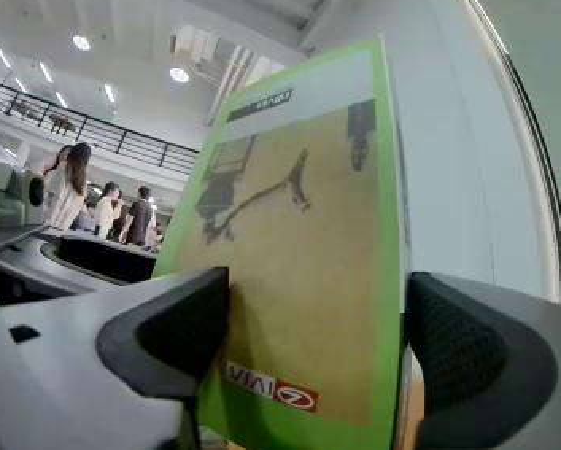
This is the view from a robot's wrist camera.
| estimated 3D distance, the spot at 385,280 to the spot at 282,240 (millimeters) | 44 |
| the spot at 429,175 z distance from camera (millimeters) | 550 |
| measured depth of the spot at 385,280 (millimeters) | 73 |
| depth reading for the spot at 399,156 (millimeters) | 85 |
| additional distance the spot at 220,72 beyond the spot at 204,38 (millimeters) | 1075 |
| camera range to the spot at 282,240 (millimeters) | 101 |
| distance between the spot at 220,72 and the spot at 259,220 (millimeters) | 6549 |
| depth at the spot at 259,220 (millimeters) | 108 |
